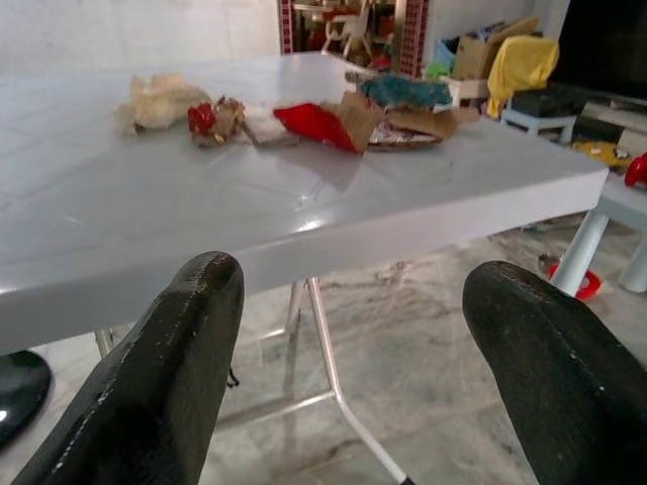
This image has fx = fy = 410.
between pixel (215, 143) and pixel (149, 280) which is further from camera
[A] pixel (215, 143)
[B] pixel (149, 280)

A

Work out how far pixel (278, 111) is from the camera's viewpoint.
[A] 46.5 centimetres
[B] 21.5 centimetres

A

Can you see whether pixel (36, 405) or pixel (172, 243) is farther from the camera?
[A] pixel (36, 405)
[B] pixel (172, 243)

A

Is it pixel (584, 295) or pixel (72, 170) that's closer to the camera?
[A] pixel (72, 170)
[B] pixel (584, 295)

A

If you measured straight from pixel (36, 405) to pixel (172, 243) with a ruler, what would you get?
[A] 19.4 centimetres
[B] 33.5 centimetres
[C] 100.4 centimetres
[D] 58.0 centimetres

C

